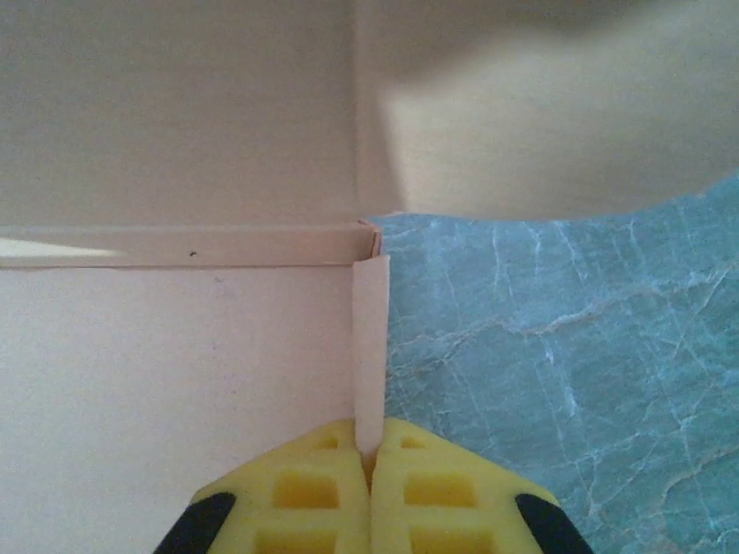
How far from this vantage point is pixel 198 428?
11.8cm

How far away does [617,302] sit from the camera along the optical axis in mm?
128

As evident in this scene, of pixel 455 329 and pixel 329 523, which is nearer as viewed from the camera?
pixel 329 523

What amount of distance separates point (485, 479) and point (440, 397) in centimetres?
5.6

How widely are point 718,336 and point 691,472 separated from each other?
4.0 centimetres

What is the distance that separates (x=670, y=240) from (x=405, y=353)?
8.3cm

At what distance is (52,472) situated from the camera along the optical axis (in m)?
0.117

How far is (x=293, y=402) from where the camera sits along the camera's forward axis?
119 millimetres

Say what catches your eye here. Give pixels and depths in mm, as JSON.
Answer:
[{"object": "paper box", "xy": [173, 381], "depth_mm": 119}]

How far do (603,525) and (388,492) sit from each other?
96 mm

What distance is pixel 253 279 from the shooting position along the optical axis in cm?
12.1

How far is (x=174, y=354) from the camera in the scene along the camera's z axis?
0.119 meters

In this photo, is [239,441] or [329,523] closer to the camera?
[329,523]

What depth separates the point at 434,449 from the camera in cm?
7.7

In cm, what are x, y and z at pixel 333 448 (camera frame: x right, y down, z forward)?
(-0.7, 3.1, 7.9)

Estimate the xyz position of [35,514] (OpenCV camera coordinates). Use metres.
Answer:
(-0.088, 0.063, 0.116)

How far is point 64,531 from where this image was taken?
116 mm
